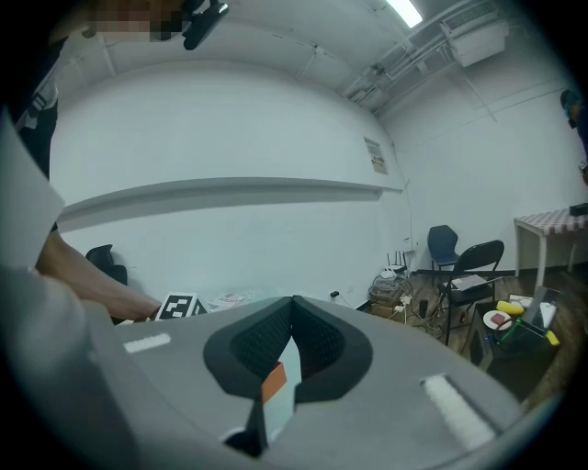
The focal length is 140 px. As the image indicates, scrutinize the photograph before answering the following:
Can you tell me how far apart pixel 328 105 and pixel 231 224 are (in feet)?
5.972

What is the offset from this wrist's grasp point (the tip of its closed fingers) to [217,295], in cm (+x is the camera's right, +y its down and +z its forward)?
(-54.1, 39.1, 75.1)

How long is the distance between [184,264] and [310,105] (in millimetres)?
1959

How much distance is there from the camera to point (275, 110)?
1030 millimetres

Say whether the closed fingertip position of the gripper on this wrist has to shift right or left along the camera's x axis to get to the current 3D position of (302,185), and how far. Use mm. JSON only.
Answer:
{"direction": "right", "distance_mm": 81}

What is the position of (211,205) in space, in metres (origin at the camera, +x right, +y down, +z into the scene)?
(-0.612, -0.203, 0.924)

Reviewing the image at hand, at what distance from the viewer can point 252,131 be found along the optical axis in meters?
0.926

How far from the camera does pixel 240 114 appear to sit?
893mm

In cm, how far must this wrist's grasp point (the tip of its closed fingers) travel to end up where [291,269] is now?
103.5

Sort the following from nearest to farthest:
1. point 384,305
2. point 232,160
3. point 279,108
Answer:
point 232,160
point 279,108
point 384,305

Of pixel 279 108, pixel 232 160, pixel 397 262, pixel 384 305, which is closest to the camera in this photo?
pixel 232 160

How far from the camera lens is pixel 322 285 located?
1216mm

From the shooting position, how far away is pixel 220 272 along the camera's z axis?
35.21 inches

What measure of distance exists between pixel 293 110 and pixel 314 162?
2.073ft

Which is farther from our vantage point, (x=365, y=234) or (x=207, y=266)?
(x=365, y=234)

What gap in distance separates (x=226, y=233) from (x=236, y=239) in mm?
84

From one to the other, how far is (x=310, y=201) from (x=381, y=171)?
121.9 cm

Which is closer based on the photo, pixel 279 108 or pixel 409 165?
pixel 279 108

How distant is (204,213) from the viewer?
897mm

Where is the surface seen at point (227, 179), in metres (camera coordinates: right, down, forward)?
(-0.461, -0.365, 0.861)

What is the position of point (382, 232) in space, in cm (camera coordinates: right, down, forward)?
(115.7, 0.2, 164.6)

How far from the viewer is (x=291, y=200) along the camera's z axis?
1.186 m

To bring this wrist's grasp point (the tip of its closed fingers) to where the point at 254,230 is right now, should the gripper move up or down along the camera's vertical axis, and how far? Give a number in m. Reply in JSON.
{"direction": "up", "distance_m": 0.066}

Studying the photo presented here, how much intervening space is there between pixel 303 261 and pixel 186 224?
0.956 metres

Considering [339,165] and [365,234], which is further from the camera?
[365,234]

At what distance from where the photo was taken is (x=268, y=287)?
880 mm

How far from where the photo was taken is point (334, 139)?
1288 mm
